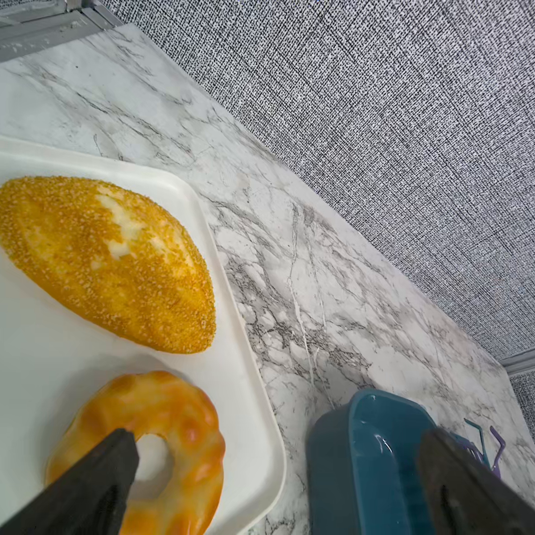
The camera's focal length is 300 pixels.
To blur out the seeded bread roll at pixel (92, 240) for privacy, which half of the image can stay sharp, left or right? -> right
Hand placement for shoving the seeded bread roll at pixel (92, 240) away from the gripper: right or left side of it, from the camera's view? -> right
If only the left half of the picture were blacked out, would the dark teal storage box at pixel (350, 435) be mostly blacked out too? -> no
